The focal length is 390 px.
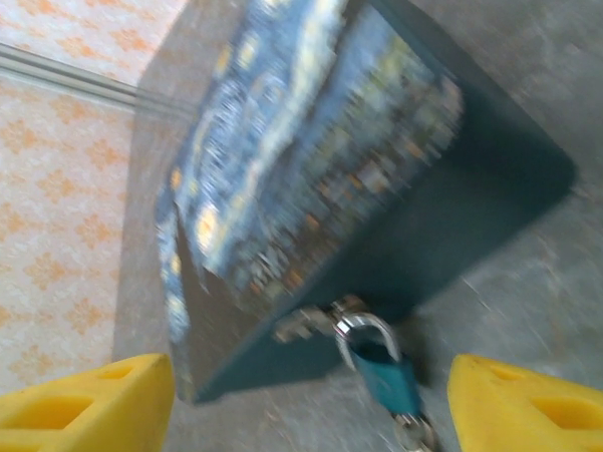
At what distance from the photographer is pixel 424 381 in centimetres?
16.2

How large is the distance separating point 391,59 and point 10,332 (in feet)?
2.29

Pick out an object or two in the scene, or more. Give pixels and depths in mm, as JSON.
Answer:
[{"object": "metal hasp", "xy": [311, 323], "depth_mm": 133}]

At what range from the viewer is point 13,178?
62.4 centimetres

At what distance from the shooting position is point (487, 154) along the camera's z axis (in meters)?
0.09

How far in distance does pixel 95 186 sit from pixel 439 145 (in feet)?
2.38

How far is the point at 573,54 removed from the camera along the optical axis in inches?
5.15

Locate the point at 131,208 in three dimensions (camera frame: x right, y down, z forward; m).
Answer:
(-0.259, -0.026, 0.603)

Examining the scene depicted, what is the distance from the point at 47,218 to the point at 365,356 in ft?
2.15

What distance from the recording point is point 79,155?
0.69 meters

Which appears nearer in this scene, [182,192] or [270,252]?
[270,252]

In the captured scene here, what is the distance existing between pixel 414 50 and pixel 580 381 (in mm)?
111

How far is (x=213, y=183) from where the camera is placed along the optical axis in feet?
0.57

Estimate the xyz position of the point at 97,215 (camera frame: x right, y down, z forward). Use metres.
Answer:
(-0.354, -0.017, 0.686)

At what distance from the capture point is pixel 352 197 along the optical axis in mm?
102

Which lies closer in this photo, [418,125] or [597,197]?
[418,125]

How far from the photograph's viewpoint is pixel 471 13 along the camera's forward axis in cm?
16.5

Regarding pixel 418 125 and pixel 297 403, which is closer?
pixel 418 125
